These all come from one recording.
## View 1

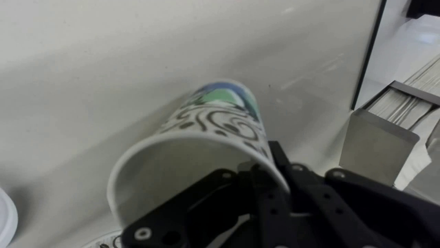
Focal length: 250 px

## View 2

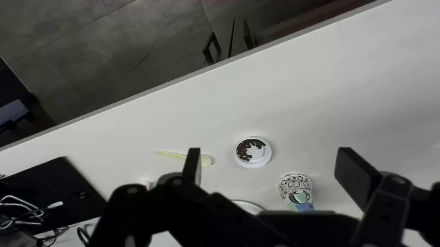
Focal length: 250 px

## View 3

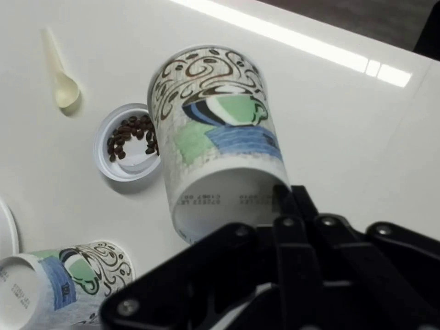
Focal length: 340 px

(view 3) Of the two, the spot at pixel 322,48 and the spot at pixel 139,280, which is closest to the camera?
The spot at pixel 139,280.

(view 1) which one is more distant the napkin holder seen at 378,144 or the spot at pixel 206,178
The napkin holder seen at 378,144.

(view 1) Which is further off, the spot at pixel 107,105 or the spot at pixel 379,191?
The spot at pixel 107,105.

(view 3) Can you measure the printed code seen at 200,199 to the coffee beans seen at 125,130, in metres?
Approximately 0.267 metres.

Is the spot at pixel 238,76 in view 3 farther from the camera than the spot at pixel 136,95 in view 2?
Nope.

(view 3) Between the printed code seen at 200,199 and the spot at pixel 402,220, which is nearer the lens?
The printed code seen at 200,199.

